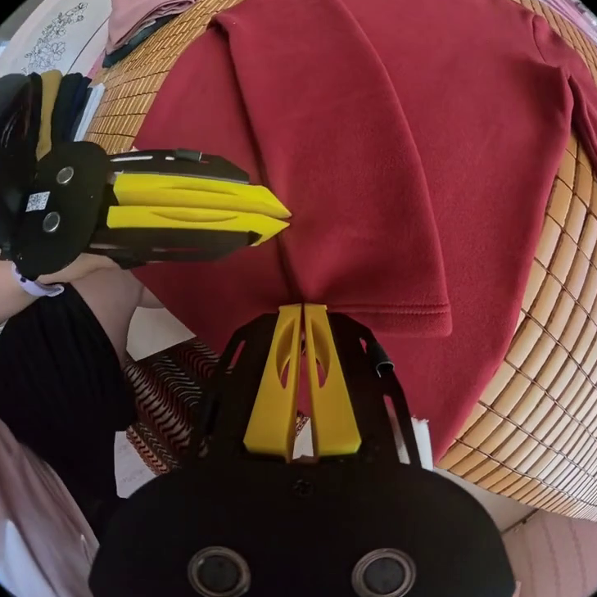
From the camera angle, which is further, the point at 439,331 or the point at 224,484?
the point at 439,331

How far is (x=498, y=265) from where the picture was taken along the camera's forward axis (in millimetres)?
122

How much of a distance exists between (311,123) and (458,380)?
0.231m

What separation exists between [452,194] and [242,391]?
0.174 metres

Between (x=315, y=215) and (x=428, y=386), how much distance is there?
15.4 cm

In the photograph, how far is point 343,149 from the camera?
0.149 metres

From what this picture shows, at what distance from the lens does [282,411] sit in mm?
67

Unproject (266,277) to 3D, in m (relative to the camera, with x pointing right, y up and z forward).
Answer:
(-0.027, 0.018, 0.190)

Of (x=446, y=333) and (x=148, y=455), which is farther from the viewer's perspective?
(x=148, y=455)

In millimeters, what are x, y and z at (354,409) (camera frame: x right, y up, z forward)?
(18, -35, 67)

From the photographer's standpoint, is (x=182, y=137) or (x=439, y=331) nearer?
(x=439, y=331)

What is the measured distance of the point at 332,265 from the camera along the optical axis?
0.161m

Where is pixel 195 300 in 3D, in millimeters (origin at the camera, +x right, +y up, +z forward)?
(-107, -2, 224)

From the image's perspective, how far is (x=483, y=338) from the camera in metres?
0.130

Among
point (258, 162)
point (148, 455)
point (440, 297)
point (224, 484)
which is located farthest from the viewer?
point (148, 455)

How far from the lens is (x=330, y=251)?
160mm

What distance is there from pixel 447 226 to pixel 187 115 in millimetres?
298

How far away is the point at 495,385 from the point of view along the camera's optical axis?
0.139 m

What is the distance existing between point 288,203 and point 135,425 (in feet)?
1.379

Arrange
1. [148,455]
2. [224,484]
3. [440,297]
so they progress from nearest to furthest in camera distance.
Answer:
[224,484]
[440,297]
[148,455]

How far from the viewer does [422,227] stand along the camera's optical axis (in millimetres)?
134

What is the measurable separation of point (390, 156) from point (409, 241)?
63 mm

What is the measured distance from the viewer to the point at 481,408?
0.473 feet
